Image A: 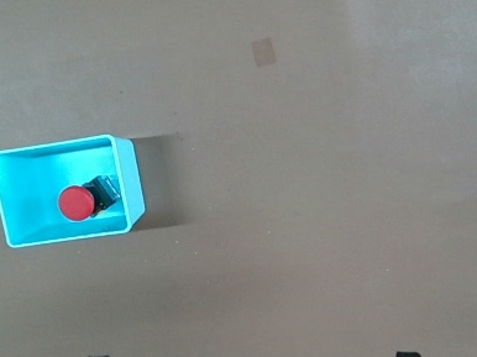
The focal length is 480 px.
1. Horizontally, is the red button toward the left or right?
left
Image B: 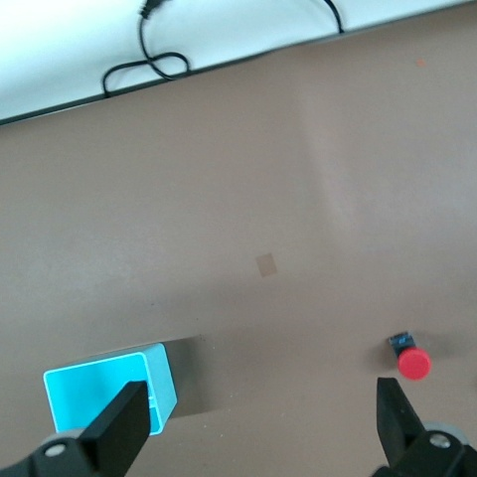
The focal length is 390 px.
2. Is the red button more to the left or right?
right
